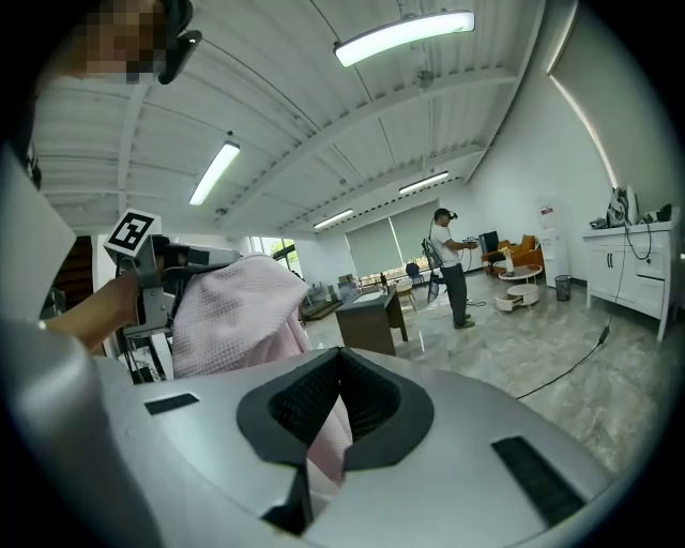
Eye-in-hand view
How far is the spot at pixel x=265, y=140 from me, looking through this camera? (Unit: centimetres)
roughly 160.9 cm
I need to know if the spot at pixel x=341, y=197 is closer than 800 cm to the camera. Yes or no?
yes
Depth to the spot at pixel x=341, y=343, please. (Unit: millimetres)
roughly 2523 mm
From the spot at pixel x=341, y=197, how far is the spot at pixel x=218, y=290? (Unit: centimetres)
roughly 405.5 cm
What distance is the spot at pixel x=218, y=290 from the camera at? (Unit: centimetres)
roughly 16.0 cm
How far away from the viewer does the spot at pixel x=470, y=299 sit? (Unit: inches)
roughly 97.8 in
